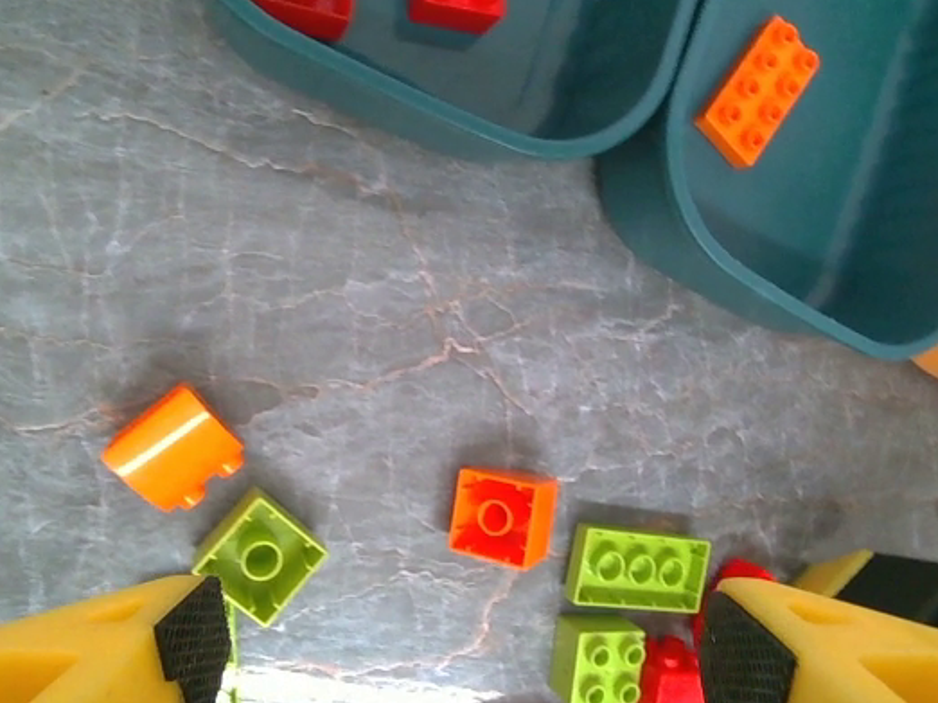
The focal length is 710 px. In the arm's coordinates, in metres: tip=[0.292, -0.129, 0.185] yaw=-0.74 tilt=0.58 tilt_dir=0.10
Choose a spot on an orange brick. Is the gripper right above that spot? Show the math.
Orange brick: pixel (755, 88)
Where the gripper would land: (274, 435)
Offset right in the picture ≈ 0.207 m
Offset up in the picture ≈ 0.140 m
Picture right, in the arm's axes = (cos(yaw), sin(yaw)) = (cos(-0.74), sin(-0.74)) = (0.738, -0.674)
Picture up, in the arm's axes = (-sin(yaw), cos(yaw)) = (0.674, 0.738)
Move = offset right × picture right + offset up × picture up = 0.207 × (0.738, -0.674) + 0.140 × (0.674, 0.738) = (0.247, -0.036) m
Goal = tip + move = (0.292, -0.129) + (0.247, -0.036) = (0.539, -0.165) m
Distance to move = √(0.247² + (-0.036)²) = 0.250 m
Lined up (within 0.02 m)? 0.250 ≥ 0.02, so no
